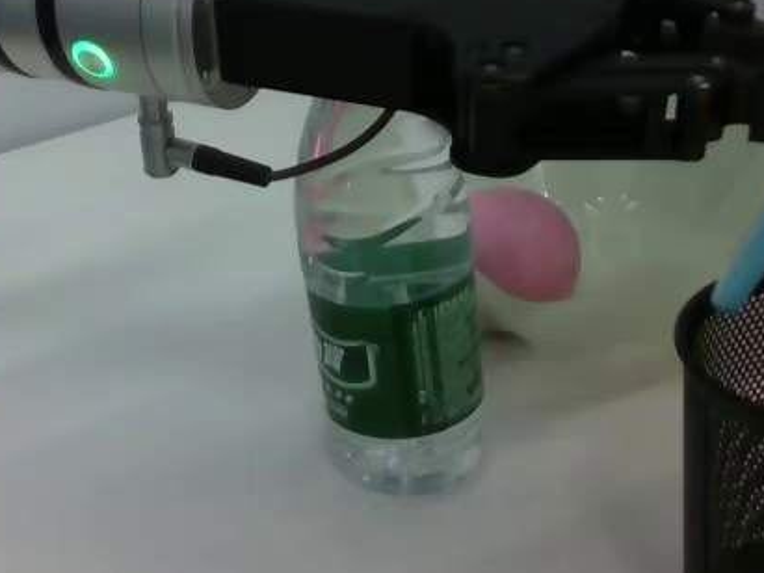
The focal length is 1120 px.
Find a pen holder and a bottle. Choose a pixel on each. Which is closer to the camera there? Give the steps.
Pen holder: at (761, 363), depth ≈ 31.9 cm
Bottle: at (382, 214), depth ≈ 36.2 cm
Comparison: 31.9 < 36.2
Closer to the camera: pen holder
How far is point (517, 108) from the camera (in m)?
0.27
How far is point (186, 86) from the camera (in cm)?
32.0
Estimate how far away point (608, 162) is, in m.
0.59
